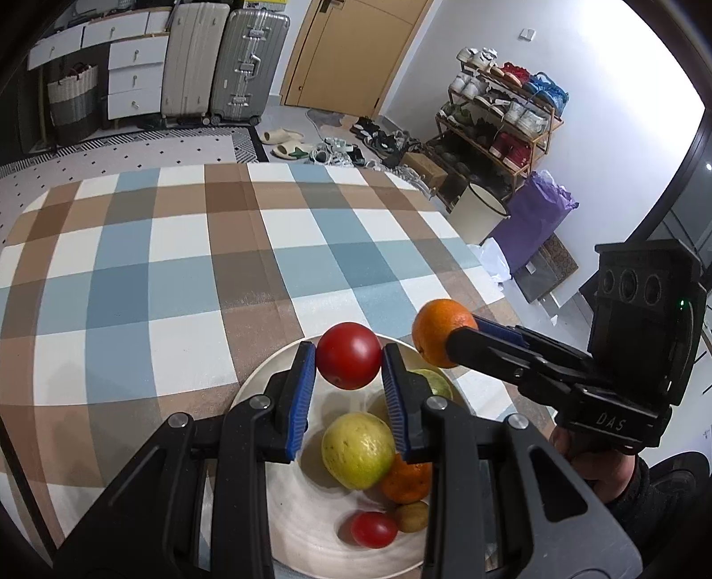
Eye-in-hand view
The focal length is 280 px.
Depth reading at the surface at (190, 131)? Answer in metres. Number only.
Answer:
1.20
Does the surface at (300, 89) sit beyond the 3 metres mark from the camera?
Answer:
no
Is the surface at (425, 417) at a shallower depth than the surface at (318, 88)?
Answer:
yes
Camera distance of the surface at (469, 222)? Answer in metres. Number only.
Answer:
1.30
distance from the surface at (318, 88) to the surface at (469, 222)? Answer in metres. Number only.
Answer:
1.85
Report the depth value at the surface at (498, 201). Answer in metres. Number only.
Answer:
1.30
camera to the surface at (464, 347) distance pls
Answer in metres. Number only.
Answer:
0.13
